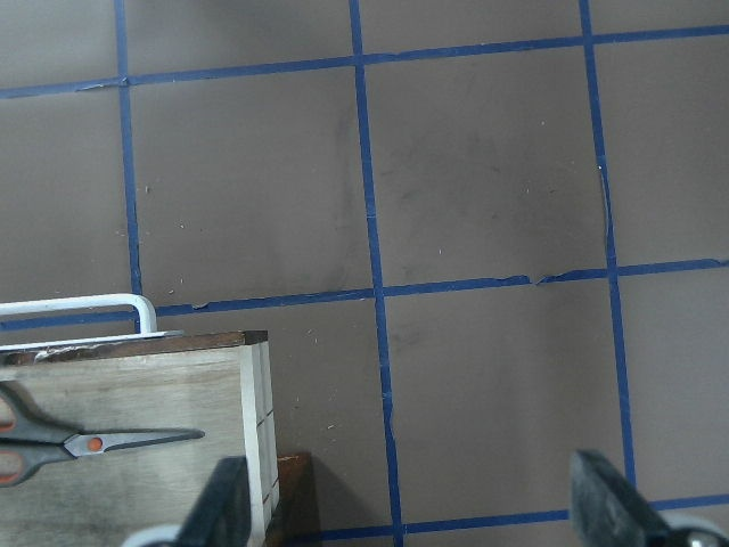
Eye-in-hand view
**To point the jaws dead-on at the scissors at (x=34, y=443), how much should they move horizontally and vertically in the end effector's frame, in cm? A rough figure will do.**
It's 27 cm left and 9 cm down in the gripper's frame.

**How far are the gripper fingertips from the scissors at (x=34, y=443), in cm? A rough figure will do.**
Around 36 cm to the scissors at (x=34, y=443).

